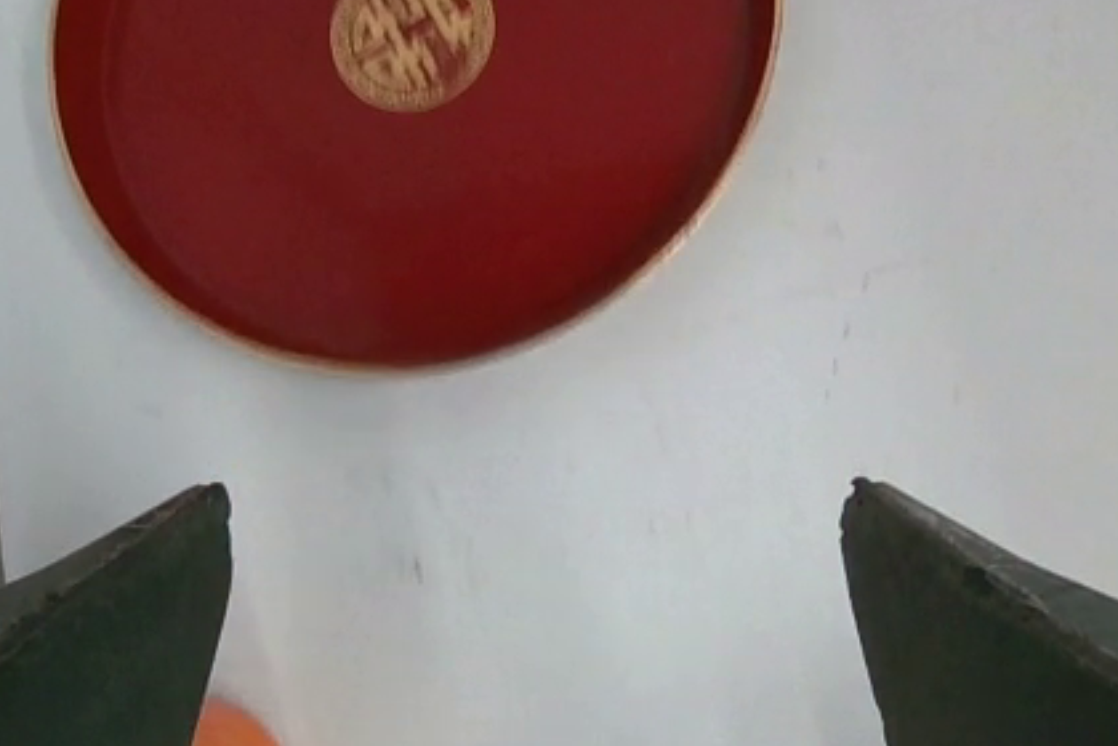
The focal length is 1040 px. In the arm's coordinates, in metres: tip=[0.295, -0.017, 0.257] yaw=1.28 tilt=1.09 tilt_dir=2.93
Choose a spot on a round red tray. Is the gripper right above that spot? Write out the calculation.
Round red tray: at (419, 6)
Spot straight below the gripper: (643, 563)
Offset right in the image ≈ -0.088 m
Offset up in the image ≈ 0.232 m
Image right, in the arm's axes = (cos(yaw), sin(yaw)) = (cos(1.28), sin(1.28)) = (0.287, 0.958)
Image up, in the arm's axes = (-sin(yaw), cos(yaw)) = (-0.958, 0.287)
Move = offset right × image right + offset up × image up = -0.088 × (0.287, 0.958) + 0.232 × (-0.958, 0.287) = (-0.248, -0.018) m
Target = tip + move = (0.295, -0.017) + (-0.248, -0.018) = (0.047, -0.035) m
Length of the move = √((-0.248)² + (-0.018)²) = 0.249 m
Lined up (within 0.02 m)? 0.249 ≥ 0.02, so no
